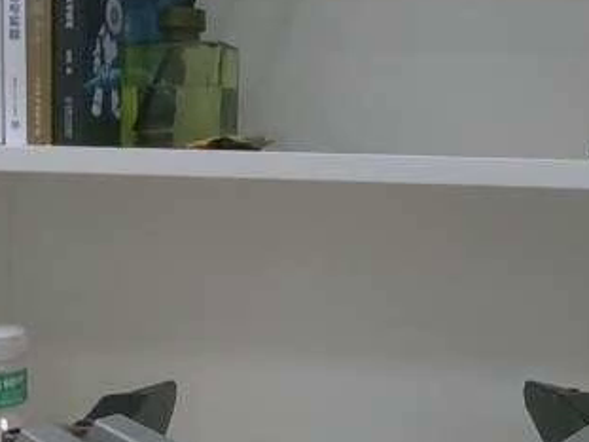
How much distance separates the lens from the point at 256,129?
2.422ft

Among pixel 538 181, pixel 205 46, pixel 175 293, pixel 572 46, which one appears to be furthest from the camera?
pixel 175 293

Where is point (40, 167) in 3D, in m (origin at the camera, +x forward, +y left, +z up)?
(0.521, 0.176, 0.037)

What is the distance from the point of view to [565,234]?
0.704 m

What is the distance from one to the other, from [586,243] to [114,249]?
18.35 inches

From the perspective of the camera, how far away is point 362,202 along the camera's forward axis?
0.728 m

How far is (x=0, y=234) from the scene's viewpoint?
759 mm

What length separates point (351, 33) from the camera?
717 millimetres

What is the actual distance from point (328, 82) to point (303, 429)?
34.8 cm

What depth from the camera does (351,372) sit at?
0.745m

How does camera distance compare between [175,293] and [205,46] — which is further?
[175,293]

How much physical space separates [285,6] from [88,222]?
294mm

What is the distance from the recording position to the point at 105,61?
595 millimetres

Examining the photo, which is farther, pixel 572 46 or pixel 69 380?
pixel 69 380

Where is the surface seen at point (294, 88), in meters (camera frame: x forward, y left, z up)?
(0.729, 0.000, 0.129)

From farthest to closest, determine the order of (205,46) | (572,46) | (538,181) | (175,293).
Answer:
(175,293) → (572,46) → (205,46) → (538,181)

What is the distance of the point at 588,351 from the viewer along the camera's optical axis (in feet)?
2.333

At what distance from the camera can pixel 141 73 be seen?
0.624 meters

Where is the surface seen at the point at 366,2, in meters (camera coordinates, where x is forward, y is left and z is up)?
(0.712, -0.069, 0.208)

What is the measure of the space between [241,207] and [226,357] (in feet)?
0.505

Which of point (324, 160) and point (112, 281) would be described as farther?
point (112, 281)

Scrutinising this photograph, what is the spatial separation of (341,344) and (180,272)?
0.178 m

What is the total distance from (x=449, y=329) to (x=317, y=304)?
132 mm
